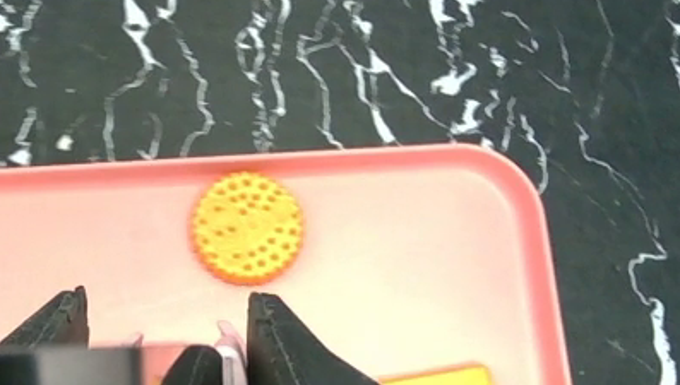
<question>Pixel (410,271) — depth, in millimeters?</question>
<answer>332 millimeters</answer>
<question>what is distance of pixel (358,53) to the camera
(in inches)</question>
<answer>14.2 inches</answer>
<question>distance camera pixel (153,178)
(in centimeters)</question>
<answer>32.3 centimeters</answer>
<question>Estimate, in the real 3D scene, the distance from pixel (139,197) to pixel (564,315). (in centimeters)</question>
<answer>19.2 centimeters</answer>
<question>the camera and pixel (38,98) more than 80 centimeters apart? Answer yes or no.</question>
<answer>No</answer>
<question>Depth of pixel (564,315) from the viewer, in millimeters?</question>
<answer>341 millimeters</answer>
